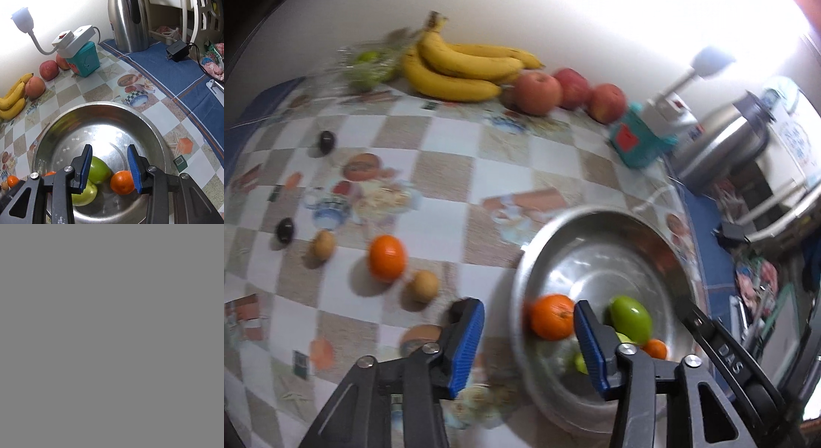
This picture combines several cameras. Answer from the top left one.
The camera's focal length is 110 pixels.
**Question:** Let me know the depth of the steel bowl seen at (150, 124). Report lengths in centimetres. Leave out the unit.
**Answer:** 16.2

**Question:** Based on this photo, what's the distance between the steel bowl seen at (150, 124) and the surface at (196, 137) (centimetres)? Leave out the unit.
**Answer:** 9.9

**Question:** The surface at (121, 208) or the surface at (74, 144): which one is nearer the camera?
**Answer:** surface at (121, 208)

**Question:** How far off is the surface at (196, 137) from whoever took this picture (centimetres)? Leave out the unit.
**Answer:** 16.1

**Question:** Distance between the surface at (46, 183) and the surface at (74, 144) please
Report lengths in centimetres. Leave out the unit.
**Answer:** 15.2

